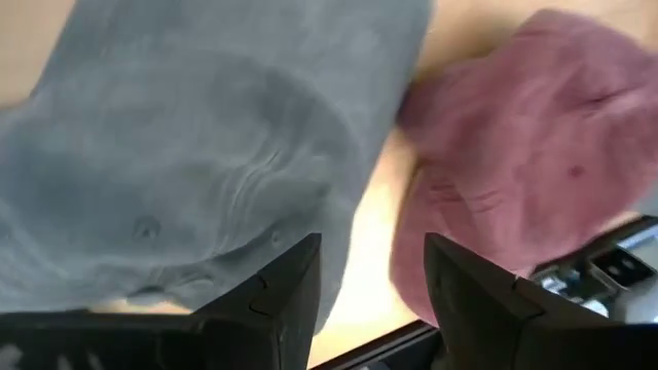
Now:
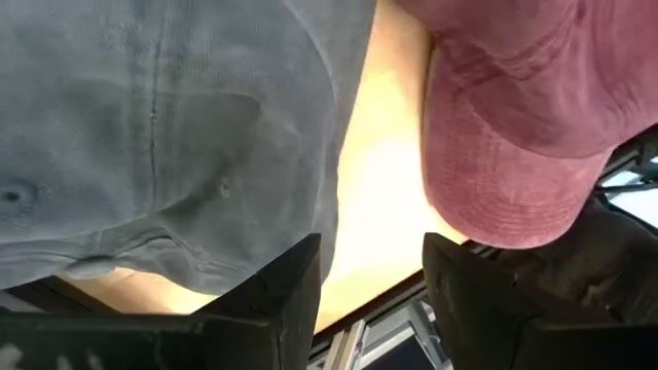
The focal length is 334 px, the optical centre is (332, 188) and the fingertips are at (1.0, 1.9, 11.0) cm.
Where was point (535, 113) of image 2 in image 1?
[480, 235]
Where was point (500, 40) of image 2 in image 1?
[465, 186]
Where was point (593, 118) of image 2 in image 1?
[518, 246]
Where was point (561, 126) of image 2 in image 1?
[496, 247]
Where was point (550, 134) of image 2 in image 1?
[489, 250]
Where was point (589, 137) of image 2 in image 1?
[514, 258]
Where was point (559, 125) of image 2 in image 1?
[495, 246]
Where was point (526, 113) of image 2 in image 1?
[475, 234]
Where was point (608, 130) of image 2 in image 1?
[529, 254]
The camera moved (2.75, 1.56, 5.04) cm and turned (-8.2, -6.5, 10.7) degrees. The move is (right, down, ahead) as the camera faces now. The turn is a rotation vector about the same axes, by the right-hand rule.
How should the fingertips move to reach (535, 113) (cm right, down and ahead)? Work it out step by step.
In image 1: (480, 235)
Lens distortion: small
Without the rotation = (480, 235) rotated by (8.2, 6.5, -10.7) degrees = (529, 155)
Parallax in y = 155 − 113 = 42 px
Pixels from centre = 155 − 188 = -33 px
Depth = (focal length × move down − pixels from centre × move ahead) ÷ parallax = (334 × 1.56 − (-33) × 5.04) ÷ 42 = (521.04 − (-166.32)) ÷ 42 = 687.36 ÷ 42 = 16.4 cm
Right of the camera = (x − centre x) × depth ÷ focal length = (535 − 332) × 16.4 ÷ 334 = 10.0 cm
Down from the camera = (y − centre y) × depth ÷ focal length = (113 − 188) × 16.4 ÷ 334 = -3.7 cm
From the fingertips = (right, down, depth) − fingertips = (10.0, -3.7, 16.4) − (1.0, 1.9, 11.0) = (9.0, -5.6, 5.4) cm
Between the fingers? no
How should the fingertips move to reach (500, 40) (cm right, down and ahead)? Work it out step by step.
In image 1: (465, 186)
Lens distortion: small
Without the rotation = (465, 186) rotated by (8.2, 6.5, -10.7) degrees = (506, 106)
Parallax in y = 106 − 40 = 66 px
Pixels from centre = 106 − 188 = -82 px
Depth = (focal length × move down − pixels from centre × move ahead) ÷ parallax = (334 × 1.56 − (-82) × 5.04) ÷ 66 = (521.04 − (-413.28)) ÷ 66 = 934.32 ÷ 66 = 14.2 cm
Right of the camera = (x − centre x) × depth ÷ focal length = (500 − 332) × 14.2 ÷ 334 = 7.1 cm
Down from the camera = (y − centre y) × depth ÷ focal length = (40 − 188) × 14.2 ÷ 334 = -6.3 cm
From the fingertips = (right, down, depth) − fingertips = (7.1, -6.3, 14.2) − (1.0, 1.9, 11.0) = (6.1, -8.2, 3.2) cm
Between the fingers? no
